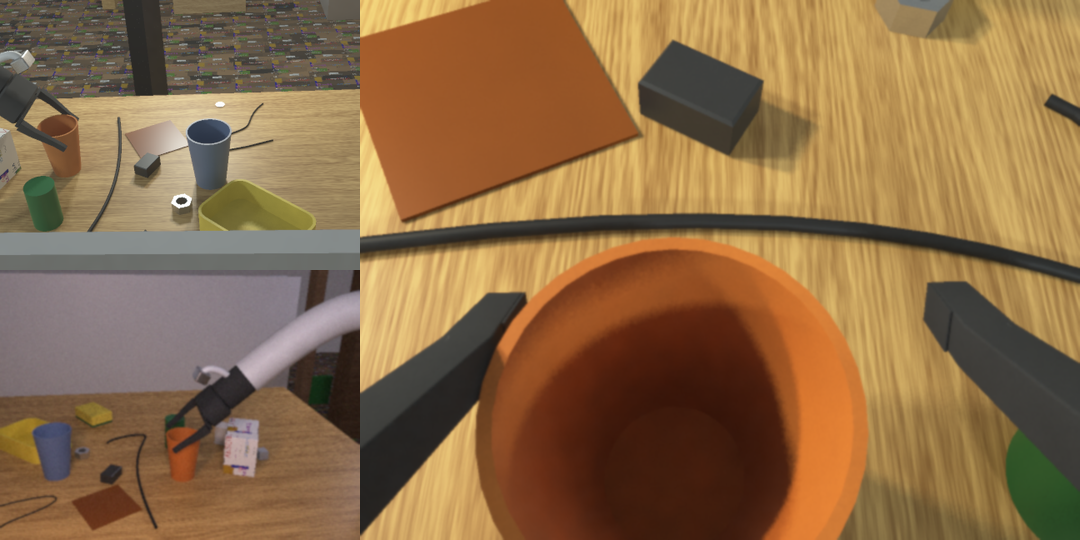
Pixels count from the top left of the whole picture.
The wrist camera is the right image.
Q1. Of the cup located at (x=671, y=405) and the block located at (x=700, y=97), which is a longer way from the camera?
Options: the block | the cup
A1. the block

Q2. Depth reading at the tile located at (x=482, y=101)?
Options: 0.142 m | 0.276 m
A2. 0.276 m

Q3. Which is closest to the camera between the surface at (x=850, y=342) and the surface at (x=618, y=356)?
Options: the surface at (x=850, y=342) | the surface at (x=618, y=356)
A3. the surface at (x=618, y=356)

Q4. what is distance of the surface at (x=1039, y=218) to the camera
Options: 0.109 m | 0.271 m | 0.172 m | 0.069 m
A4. 0.271 m

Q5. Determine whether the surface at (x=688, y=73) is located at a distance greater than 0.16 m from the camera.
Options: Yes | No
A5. Yes

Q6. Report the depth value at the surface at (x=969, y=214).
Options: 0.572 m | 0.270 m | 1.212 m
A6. 0.270 m

